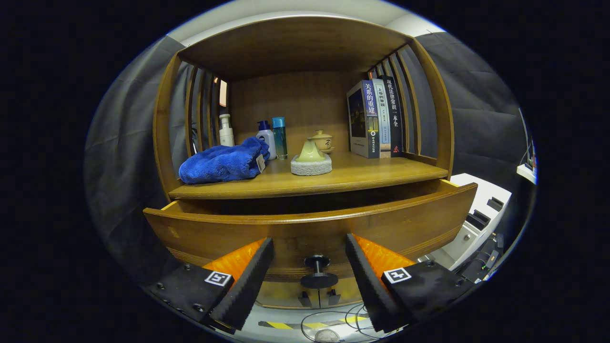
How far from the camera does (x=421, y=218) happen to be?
0.484 ft

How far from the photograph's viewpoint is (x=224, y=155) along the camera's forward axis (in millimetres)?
247

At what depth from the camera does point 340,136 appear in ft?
1.791

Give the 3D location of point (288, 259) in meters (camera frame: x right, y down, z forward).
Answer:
(-0.022, 0.103, 0.149)

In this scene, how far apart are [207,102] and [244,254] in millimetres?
464

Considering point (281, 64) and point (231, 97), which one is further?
point (231, 97)

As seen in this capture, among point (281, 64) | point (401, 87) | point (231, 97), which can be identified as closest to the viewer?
point (401, 87)

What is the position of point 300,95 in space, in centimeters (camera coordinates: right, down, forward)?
(-2.9, -34.0, 49.3)

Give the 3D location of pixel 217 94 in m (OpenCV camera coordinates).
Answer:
(-0.300, -0.313, 0.375)

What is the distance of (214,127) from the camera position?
39.4 cm

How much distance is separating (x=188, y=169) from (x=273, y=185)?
0.180 metres

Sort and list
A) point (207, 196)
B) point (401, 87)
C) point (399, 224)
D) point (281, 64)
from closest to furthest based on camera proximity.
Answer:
point (399, 224), point (207, 196), point (401, 87), point (281, 64)

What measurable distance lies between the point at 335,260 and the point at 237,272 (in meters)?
0.112

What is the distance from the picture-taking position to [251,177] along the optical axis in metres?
0.269

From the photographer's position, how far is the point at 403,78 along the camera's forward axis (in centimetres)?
27.8

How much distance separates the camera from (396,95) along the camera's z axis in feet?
1.053

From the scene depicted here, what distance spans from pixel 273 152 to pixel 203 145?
218 mm

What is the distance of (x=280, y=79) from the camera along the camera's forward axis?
0.466m

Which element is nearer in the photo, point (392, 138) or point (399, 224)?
point (399, 224)

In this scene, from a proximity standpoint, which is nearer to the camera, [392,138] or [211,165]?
[211,165]

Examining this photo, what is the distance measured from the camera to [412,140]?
337 mm

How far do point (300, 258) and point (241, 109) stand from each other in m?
0.582

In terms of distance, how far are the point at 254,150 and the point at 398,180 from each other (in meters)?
0.275
